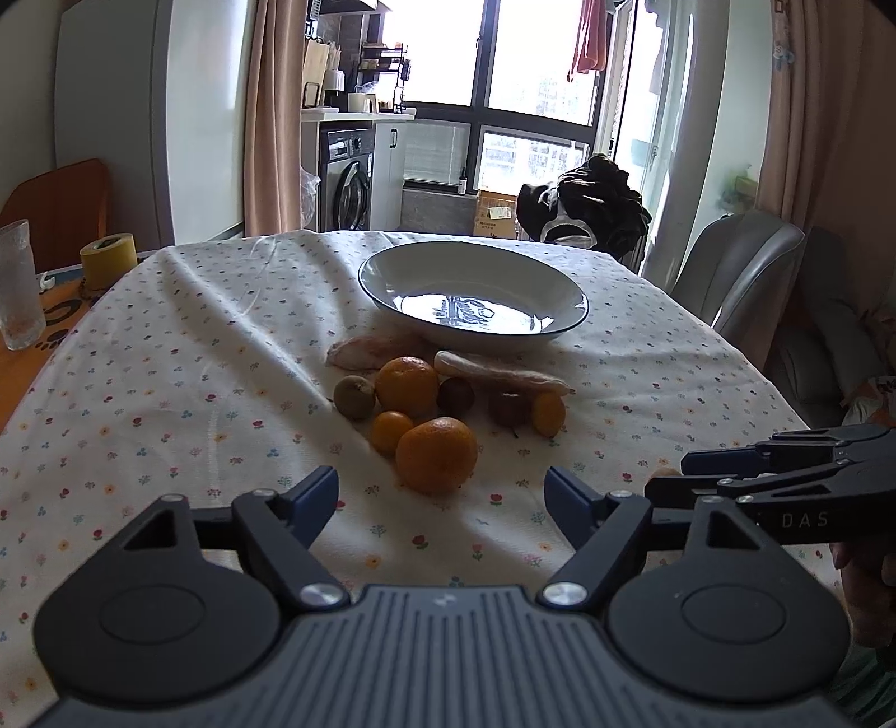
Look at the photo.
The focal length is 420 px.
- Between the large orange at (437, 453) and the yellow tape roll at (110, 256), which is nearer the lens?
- The large orange is in front.
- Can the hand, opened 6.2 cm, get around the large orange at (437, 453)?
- yes
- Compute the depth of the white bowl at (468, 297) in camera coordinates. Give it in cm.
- About 40.9 cm.
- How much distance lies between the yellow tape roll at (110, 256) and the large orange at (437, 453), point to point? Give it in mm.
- Around 477 mm.
